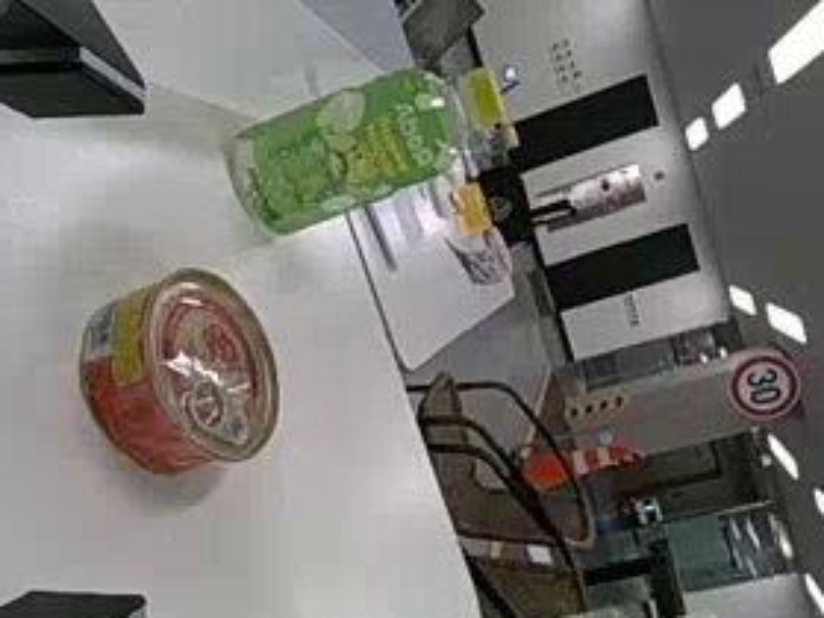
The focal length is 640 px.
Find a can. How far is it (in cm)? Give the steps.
Position in the image: (175, 357)
Edge pixels: (140, 289), (218, 460)
Size in pixels = sqrt((218 - 140)**2 + (460 - 289)**2) = 188 px
Real size ~ 6.7 cm
Distance = focal length * real size / size in pixels = 640 * 6.7 / 188 = 22.8 cm
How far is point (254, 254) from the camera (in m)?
0.356
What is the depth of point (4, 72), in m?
0.118
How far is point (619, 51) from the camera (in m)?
7.596
